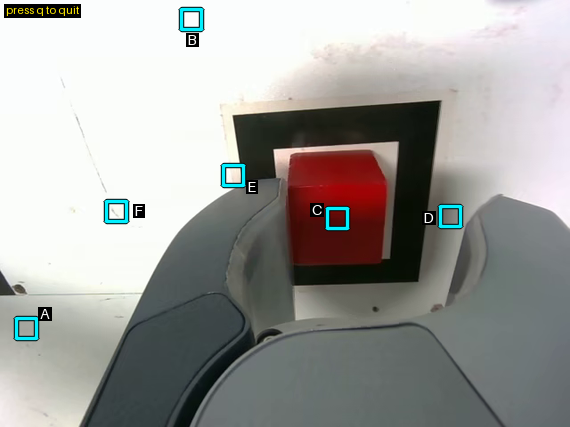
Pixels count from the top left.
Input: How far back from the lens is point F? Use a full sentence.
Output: The range from the camera to point F is 19.8 centimetres.
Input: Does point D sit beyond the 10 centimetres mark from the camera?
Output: Yes.
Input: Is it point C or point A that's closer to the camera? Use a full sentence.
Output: Of point C and point A, the one in front from the camera's view is point C.
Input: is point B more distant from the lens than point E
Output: No.
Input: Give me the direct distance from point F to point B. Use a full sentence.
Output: The direct distance between point F and point B works out to 11.1 centimetres.
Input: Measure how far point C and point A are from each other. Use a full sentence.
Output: Measured in 3D, the distance from point C to point A is 25.0 centimetres.
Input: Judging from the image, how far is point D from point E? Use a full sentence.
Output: Going straight from point D to point E covers 11.8 centimetres.
